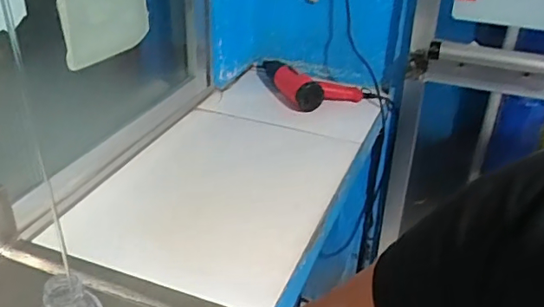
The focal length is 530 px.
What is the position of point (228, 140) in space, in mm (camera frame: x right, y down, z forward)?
(-96, -28, 1177)

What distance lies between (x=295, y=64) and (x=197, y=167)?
0.50m

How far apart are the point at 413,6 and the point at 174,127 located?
620 millimetres

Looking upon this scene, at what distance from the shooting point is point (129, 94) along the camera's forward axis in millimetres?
1250

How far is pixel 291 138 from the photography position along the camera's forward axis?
1.22 meters

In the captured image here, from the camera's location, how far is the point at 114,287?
720 millimetres

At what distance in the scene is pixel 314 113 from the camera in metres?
1.27

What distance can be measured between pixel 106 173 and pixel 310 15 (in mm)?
673

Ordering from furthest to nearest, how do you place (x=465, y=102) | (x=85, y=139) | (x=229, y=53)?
(x=465, y=102), (x=229, y=53), (x=85, y=139)

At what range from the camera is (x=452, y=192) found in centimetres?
230.2

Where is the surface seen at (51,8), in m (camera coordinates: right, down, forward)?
(-0.339, -0.223, 0.822)

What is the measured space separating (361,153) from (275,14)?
46.9cm

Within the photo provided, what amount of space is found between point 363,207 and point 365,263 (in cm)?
21.8

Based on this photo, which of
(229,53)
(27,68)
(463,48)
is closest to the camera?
(27,68)

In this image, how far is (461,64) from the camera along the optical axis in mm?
1263

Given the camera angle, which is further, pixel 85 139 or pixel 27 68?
pixel 85 139

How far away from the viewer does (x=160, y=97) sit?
4.525ft

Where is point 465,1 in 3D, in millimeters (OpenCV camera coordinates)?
(440, -346, 1214)

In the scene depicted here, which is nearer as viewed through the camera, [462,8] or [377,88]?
[462,8]

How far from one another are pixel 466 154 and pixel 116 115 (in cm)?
157.8

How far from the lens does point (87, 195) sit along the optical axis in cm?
96.5

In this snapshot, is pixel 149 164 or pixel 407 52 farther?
pixel 407 52

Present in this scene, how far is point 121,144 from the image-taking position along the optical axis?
1042mm
